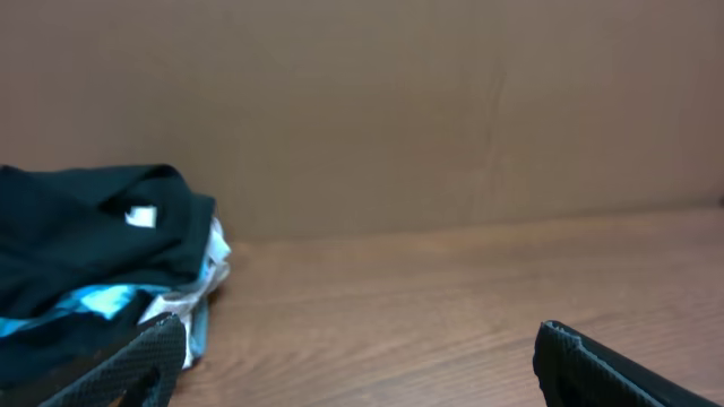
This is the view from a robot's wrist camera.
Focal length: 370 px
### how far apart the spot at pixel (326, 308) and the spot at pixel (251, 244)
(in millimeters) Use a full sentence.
The actual distance between the spot at pixel (326, 308) and the spot at pixel (251, 244) is close to 203mm.

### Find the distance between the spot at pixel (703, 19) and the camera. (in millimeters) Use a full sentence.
The camera sees the spot at pixel (703, 19) at a depth of 592mm.

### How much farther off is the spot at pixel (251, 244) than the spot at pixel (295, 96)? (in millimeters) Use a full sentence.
Compared with the spot at pixel (295, 96), the spot at pixel (251, 244) is farther from the lens by 105mm.

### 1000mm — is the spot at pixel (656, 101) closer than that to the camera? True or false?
true

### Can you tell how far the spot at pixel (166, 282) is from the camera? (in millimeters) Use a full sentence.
The photo places the spot at pixel (166, 282) at a depth of 358mm.

